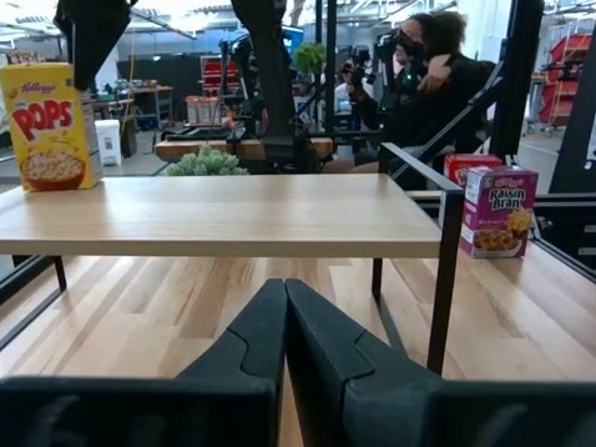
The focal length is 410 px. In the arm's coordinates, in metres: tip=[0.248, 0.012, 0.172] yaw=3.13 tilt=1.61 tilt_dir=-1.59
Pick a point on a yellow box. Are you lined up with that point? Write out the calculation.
Yellow box: at (50, 110)
Spot straight below the gripper: below the image
Offset right in the image ≈ -0.189 m
Offset up in the image ≈ 0.278 m
Image right, in the arm's axes = (cos(yaw), sin(yaw)) = (cos(3.13), sin(3.13)) = (-1.000, 0.012)
Image up, in the arm's axes = (-sin(yaw), cos(yaw)) = (-0.012, -1.000)
Move = offset right · image right + offset up · image up = -0.189 · (-1.000, 0.012) + 0.278 · (-0.012, -1.000) = (0.186, -0.280) m
New position = tip + move = (0.248, 0.012) + (0.186, -0.280) = (0.434, -0.268) m
Length of the move = √(0.186² + (-0.280)²) = 0.336 m
Lined up (within 0.02 m)? 0.336 ≥ 0.02, so no
